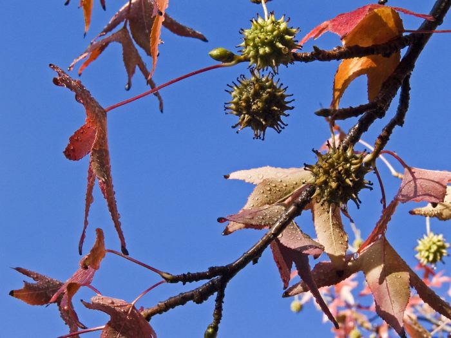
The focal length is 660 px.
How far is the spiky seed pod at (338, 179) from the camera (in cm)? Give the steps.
Edge pixels: (304, 168), (373, 167)
Actual size ≈ 3.6 cm
Apparent size = sqrt((373 - 304)^2 + (168 - 167)^2) = 69 px
Distance from the camera = focal length * actual size / apparent size = 660 * 3.6 / 69 = 34.4 cm
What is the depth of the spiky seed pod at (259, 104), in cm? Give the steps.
Edge pixels: (223, 106), (294, 106)
Actual size ≈ 4.1 cm
Apparent size = 294 - 223 = 71 px
Distance from the camera = focal length * actual size / apparent size = 660 * 4.1 / 71 = 38.1 cm
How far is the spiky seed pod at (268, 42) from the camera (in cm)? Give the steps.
Edge pixels: (237, 47), (299, 47)
Actual size ≈ 3.4 cm
Apparent size = 299 - 237 = 62 px
Distance from the camera = focal length * actual size / apparent size = 660 * 3.4 / 62 = 36.2 cm
